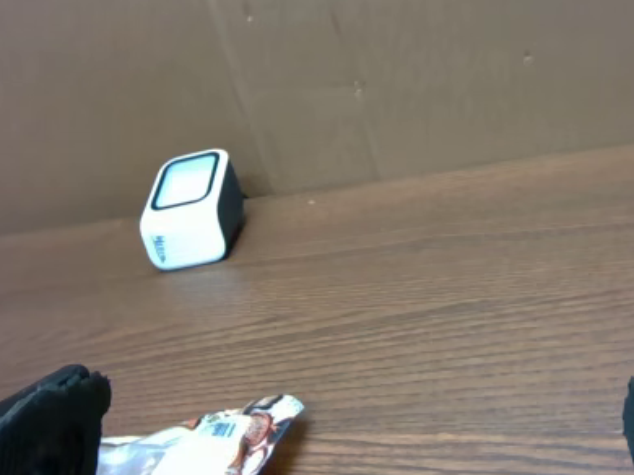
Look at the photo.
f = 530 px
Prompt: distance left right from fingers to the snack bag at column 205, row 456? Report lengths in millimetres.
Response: left by 94 mm

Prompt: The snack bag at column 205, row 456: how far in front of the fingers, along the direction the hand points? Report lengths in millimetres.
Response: around 131 mm

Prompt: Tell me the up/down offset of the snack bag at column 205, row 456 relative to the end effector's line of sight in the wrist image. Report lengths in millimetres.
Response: down by 176 mm

